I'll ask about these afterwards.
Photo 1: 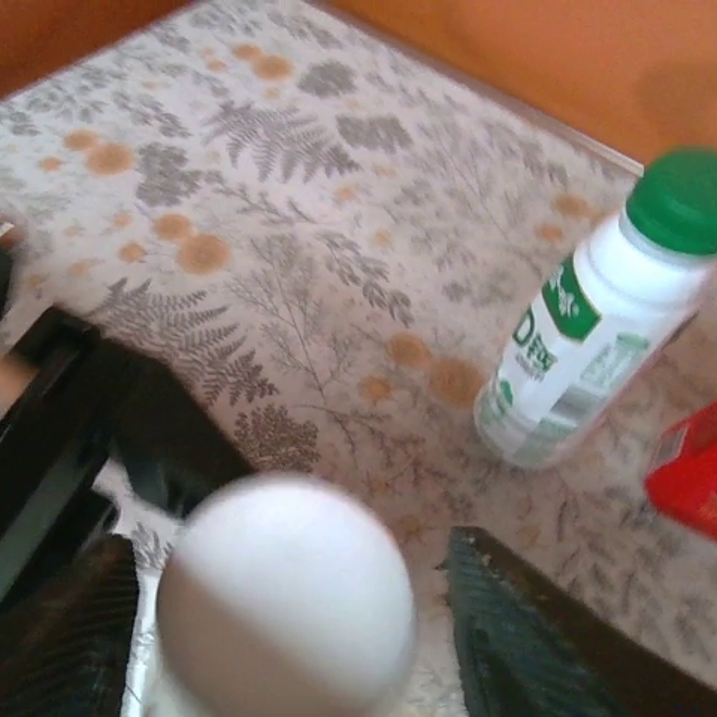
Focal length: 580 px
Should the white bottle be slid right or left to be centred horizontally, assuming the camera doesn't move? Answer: Left
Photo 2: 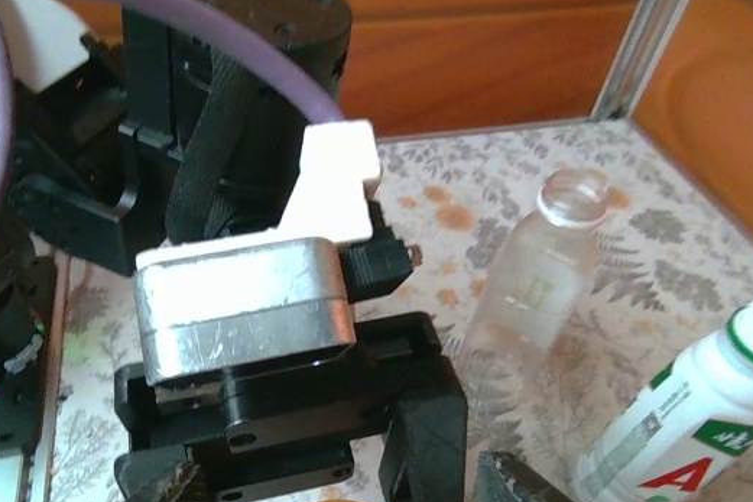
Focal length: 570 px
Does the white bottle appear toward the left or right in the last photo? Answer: Right
